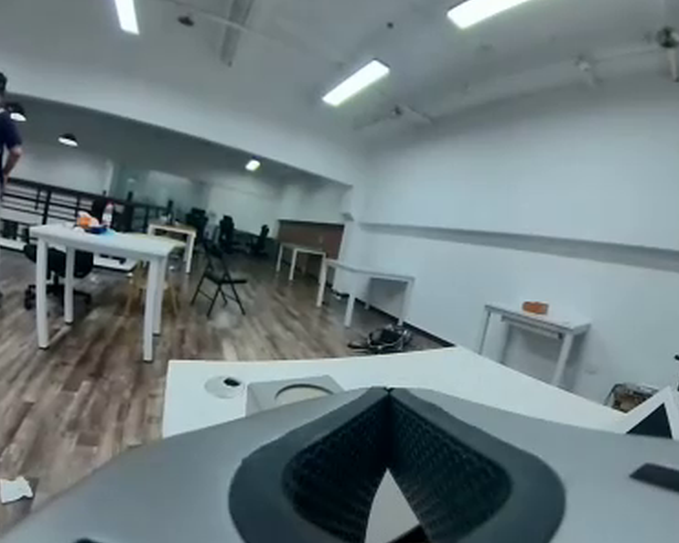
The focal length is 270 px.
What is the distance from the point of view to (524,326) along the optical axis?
1.955m

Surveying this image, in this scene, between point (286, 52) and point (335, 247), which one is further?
point (335, 247)

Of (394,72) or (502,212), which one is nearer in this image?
(502,212)

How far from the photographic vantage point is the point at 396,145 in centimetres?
428.0

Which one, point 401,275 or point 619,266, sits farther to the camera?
point 401,275

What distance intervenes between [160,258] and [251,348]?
105.8 cm

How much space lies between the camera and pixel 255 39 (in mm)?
2950

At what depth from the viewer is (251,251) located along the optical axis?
601.2 centimetres

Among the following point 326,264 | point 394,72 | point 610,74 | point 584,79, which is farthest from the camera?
point 326,264

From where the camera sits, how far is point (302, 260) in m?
6.570

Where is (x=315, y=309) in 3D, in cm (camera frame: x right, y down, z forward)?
(-33.9, 54.3, 392.7)

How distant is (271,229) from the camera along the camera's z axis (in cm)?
615.0

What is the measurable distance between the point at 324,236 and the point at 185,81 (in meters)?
3.725

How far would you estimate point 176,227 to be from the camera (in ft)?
14.315

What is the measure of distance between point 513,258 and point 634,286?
1.202 metres

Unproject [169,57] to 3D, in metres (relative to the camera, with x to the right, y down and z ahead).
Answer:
(-2.588, -3.004, 3.131)

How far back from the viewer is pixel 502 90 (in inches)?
96.76

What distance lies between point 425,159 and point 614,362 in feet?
11.054

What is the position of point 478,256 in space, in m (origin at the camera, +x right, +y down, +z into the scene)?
(1.579, -0.157, 2.896)

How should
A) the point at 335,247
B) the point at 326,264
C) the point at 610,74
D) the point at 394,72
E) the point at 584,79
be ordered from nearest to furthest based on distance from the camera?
the point at 610,74 → the point at 584,79 → the point at 394,72 → the point at 326,264 → the point at 335,247

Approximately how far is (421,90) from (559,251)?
2.723m

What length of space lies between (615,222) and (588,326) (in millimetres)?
943

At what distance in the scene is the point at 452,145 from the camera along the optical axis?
3.250 metres
